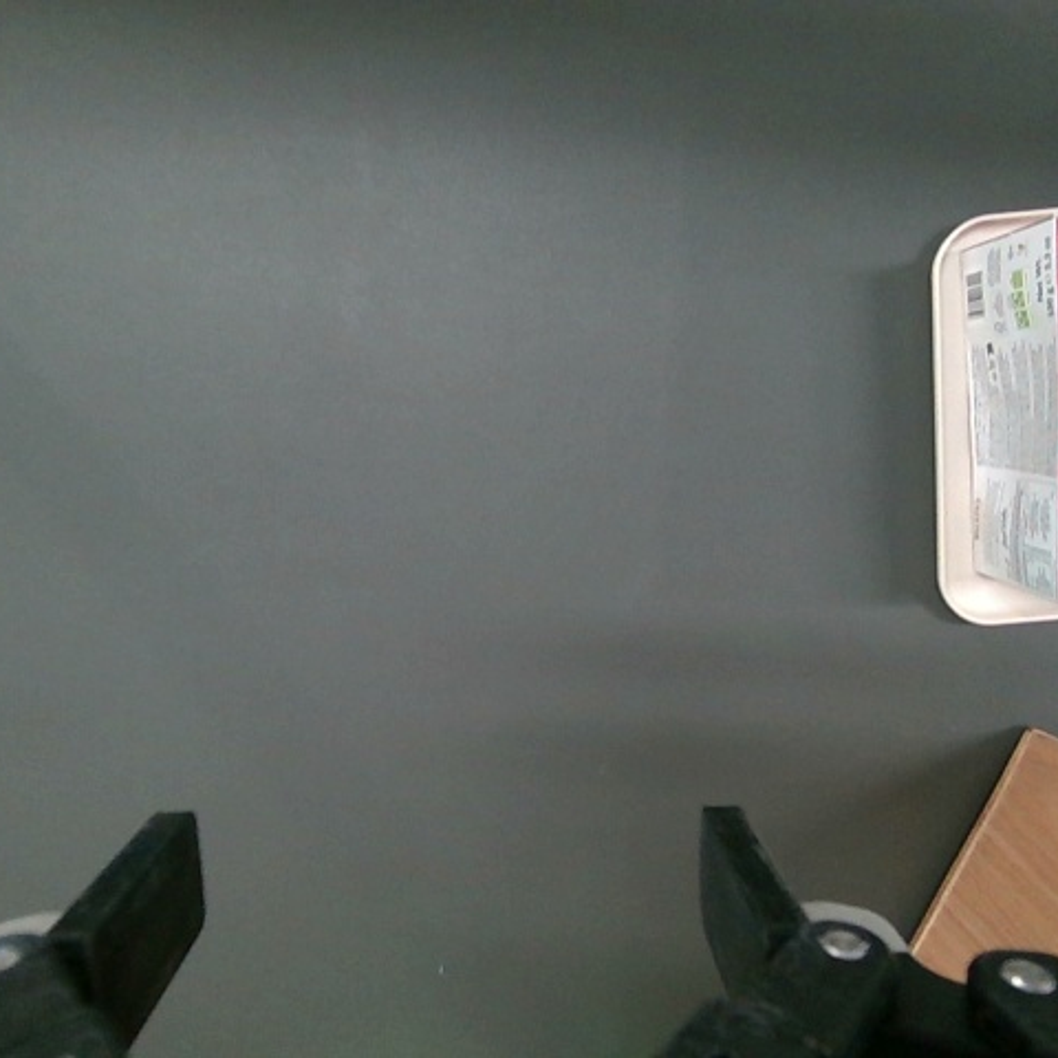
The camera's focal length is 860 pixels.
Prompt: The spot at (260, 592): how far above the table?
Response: 0.0 centimetres

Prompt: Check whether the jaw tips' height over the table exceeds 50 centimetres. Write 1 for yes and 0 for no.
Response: 0

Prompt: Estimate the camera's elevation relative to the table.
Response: 57.7 centimetres

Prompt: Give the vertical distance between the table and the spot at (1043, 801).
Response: 5.2 centimetres

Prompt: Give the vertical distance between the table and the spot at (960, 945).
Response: 4.6 centimetres

